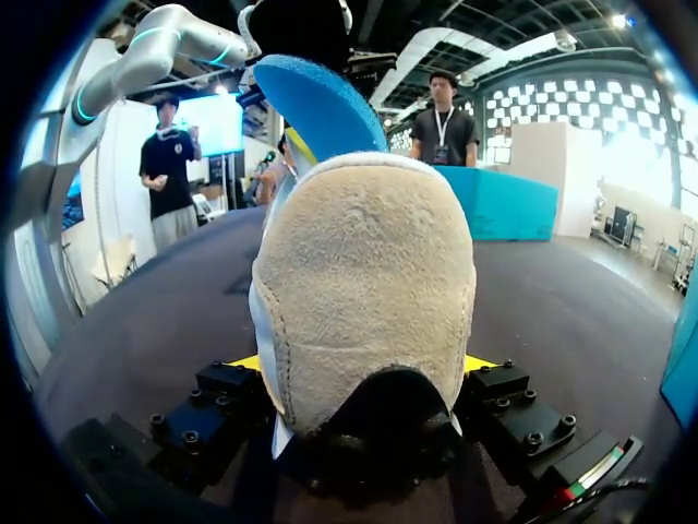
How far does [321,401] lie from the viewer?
0.175 feet

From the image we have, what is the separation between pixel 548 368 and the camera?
119 mm

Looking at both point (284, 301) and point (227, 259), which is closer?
point (284, 301)

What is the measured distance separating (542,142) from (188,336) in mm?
5655

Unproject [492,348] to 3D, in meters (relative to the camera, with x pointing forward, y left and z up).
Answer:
(0.149, -0.099, -0.062)

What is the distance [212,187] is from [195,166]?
0.74 meters

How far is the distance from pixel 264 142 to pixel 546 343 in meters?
5.99

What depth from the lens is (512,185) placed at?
1.201 ft

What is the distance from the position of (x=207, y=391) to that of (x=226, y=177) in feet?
15.29

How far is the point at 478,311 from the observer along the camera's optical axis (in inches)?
7.71

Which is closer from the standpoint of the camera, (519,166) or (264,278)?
(264,278)

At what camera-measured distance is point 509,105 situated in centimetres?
361.1

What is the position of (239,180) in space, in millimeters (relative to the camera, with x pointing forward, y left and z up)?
(3928, 2532, 1781)

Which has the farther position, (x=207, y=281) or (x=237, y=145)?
(x=237, y=145)

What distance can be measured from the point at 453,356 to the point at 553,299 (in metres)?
0.25

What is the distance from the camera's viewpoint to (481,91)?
4.11 m

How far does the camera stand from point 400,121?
18.181 feet

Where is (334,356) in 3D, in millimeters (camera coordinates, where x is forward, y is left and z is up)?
(53, 7, -21)

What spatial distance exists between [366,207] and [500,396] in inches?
3.05

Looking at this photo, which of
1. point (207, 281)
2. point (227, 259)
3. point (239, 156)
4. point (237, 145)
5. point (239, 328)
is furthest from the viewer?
point (239, 156)

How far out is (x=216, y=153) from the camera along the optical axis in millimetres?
1630

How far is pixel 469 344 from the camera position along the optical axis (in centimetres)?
15.7

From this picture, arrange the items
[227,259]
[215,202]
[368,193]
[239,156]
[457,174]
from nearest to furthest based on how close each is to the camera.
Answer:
[368,193]
[227,259]
[457,174]
[215,202]
[239,156]
